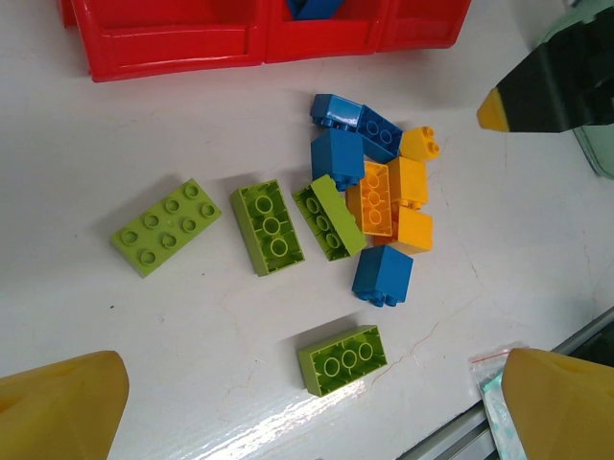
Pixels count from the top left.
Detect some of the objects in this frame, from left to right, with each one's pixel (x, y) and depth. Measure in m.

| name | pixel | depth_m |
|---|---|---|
| red plastic bin | [122, 39] | 0.218 |
| green toy brick | [149, 241] | 0.227 |
| green toy brick | [269, 233] | 0.264 |
| green toy brick | [324, 210] | 0.280 |
| blue toy brick | [327, 110] | 0.301 |
| green toy brick | [328, 365] | 0.276 |
| blue toy brick | [339, 154] | 0.296 |
| red plastic bin | [356, 28] | 0.317 |
| orange toy brick | [368, 201] | 0.314 |
| blue toy brick | [382, 138] | 0.346 |
| blue toy brick | [383, 275] | 0.294 |
| orange toy brick | [408, 177] | 0.328 |
| red plastic bin | [410, 24] | 0.351 |
| orange toy brick | [413, 231] | 0.319 |
| orange toy brick | [419, 145] | 0.350 |
| clear plastic bag | [486, 370] | 0.372 |

